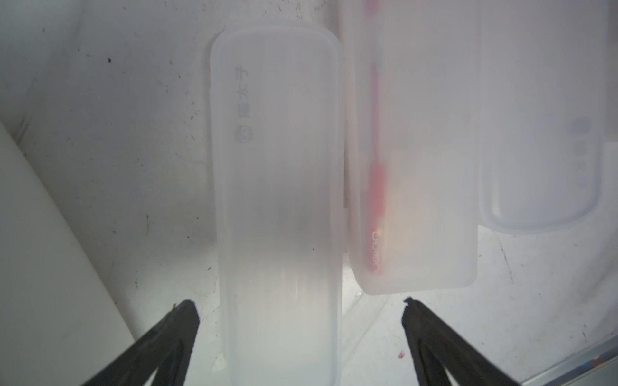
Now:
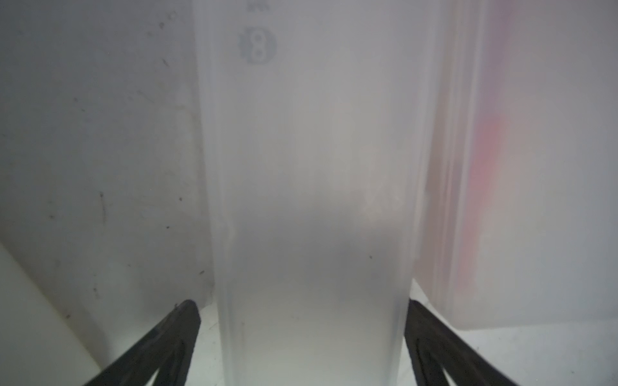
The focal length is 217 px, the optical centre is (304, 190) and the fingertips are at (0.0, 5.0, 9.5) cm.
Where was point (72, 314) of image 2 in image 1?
[118, 301]
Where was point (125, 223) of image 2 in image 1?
[160, 234]
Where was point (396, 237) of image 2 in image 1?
[329, 235]
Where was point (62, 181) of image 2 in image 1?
[123, 208]
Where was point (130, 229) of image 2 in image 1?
[163, 239]
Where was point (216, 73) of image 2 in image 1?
[221, 145]
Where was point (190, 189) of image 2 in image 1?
[204, 211]
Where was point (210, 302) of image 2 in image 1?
[214, 290]
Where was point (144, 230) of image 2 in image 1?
[172, 239]
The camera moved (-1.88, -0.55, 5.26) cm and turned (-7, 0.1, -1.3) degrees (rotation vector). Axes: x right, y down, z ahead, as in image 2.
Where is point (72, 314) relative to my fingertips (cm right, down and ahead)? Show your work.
In image 1: (118, 301)
Lens distortion: small
Corrected for the turn = (118, 301) rotated by (7, -0.1, 1.3) degrees = (125, 266)
Parallax in x = 125 − 72 = 53 px
Pixels from centre = 125 − 304 = -179 px
Depth = (focal length × move right − pixels from centre × move ahead) ÷ parallax = (217 × (-1.88) − (-179) × 5.26) ÷ 53 = (-407.96 − (-941.54)) ÷ 53 = 533.58 ÷ 53 = 10.1 cm
Right of the camera ≈ -10.8 cm
Down from the camera ≈ 5.5 cm
Offset = (right, down, depth) − fingertips = (-10.8, 5.5, 10.1) − (0.0, 5.0, 9.5) = (-10.8, 0.5, 0.6) cm
Between the fingers? no
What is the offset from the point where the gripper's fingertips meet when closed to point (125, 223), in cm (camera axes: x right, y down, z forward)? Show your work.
In image 1: (160, 234)
Lens distortion: small
Corrected for the turn = (160, 234) rotated by (7, -0.1, 1.3) degrees = (161, 204)
Parallax in x = 161 − 125 = 36 px
Pixels from centre = 161 − 304 = -143 px
Depth = (focal length × move right − pixels from centre × move ahead) ÷ parallax = (217 × (-1.88) − (-143) × 5.26) ÷ 36 = (-407.96 − (-752.18)) ÷ 36 = 344.22 ÷ 36 = 9.6 cm
Right of the camera = (x − centre x) × depth ÷ focal length = (125 − 304) × 9.6 ÷ 217 = -7.9 cm
Down from the camera = (y − centre y) × depth ÷ focal length = (223 − 190) × 9.6 ÷ 217 = 1.5 cm
Offset = (right, down, depth) − fingertips = (-7.9, 1.5, 9.6) − (0.0, 5.0, 9.5) = (-7.9, -3.5, 0.1) cm
Between the fingers? no
